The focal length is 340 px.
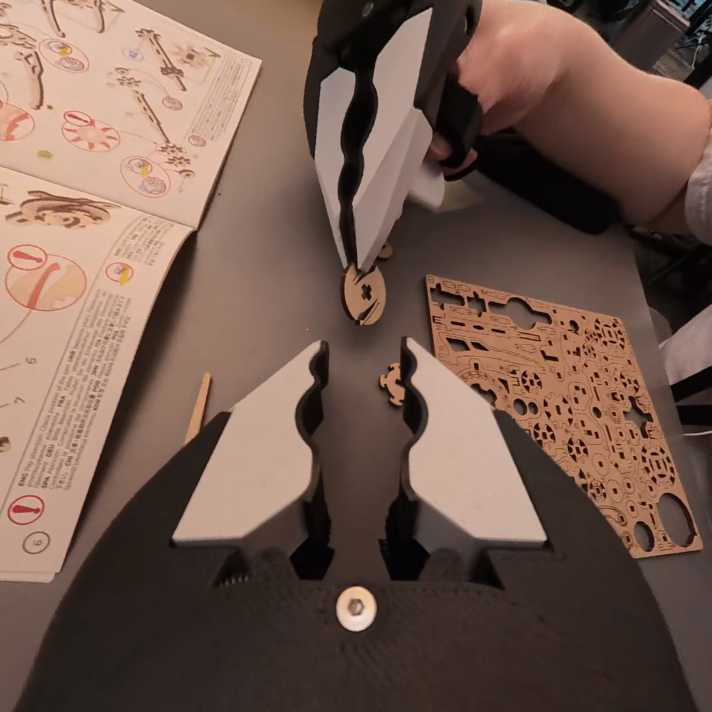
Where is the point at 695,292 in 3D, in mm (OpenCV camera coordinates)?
(1750, -323, 1710)

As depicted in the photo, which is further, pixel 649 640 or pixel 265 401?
pixel 265 401

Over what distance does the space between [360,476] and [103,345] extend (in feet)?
0.367

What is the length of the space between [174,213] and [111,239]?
0.039 m

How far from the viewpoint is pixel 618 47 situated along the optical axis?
3.027 meters

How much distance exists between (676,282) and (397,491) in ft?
7.444

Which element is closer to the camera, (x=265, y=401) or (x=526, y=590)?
(x=526, y=590)

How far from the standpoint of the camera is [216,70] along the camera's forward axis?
224 millimetres

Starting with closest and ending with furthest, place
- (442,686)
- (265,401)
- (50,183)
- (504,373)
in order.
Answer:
(442,686)
(265,401)
(50,183)
(504,373)

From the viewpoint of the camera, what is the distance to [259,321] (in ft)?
0.541

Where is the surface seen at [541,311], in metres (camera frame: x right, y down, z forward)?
(0.131, -0.031, 0.237)

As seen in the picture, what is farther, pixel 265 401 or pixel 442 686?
pixel 265 401

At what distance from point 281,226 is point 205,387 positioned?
101 millimetres

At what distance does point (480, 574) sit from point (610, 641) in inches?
0.79

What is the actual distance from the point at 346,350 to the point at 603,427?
0.176 metres

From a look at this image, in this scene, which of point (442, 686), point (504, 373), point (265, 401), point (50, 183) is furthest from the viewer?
point (504, 373)

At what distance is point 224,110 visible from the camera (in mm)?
212

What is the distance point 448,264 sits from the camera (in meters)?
0.228

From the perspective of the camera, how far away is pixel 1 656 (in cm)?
9.5

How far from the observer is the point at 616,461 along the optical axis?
20.3cm

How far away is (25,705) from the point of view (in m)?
0.044

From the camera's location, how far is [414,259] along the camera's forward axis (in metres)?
0.218

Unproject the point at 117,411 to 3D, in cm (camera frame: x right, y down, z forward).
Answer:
(-9.0, 2.2, 13.0)
